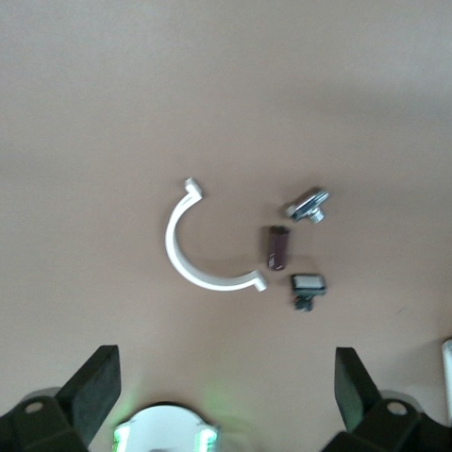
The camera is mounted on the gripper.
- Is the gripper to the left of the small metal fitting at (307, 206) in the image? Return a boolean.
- true
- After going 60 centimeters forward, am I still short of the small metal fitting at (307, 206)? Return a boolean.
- false
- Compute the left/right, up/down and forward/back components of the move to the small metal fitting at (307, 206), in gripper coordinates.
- 8.8 centimeters right, 6.4 centimeters up and 34.9 centimeters forward
